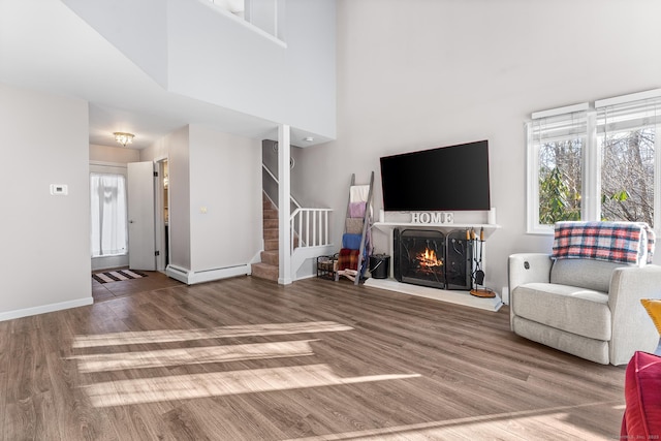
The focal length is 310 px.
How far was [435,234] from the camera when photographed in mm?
3959

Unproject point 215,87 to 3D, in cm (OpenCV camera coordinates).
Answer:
(-139, -160, 367)

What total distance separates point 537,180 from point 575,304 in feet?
5.50

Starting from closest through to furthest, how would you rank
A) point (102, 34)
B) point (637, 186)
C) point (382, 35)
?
point (102, 34)
point (637, 186)
point (382, 35)

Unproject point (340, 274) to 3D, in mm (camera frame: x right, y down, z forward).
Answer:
(153, 839, 4770)

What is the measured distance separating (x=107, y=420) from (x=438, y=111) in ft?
14.2

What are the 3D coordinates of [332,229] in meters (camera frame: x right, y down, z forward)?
(0.03, 0.17, 5.46)

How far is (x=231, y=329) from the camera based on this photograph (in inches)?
110

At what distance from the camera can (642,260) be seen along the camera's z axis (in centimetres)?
239

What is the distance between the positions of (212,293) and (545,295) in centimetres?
364

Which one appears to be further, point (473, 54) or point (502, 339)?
point (473, 54)

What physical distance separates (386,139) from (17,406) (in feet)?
14.7

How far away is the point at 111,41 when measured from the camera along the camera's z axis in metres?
2.40

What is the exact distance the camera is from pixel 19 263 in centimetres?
318

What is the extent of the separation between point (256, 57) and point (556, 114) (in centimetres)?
363

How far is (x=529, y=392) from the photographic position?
5.81 ft

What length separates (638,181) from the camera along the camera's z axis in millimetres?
2762

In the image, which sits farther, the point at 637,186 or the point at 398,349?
the point at 637,186

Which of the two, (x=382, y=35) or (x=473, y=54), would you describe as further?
(x=382, y=35)

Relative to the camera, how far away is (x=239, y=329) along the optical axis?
2.78 m

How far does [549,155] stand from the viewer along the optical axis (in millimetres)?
3270

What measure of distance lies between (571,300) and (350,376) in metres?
1.64

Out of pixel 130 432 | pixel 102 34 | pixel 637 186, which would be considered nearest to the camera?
pixel 130 432
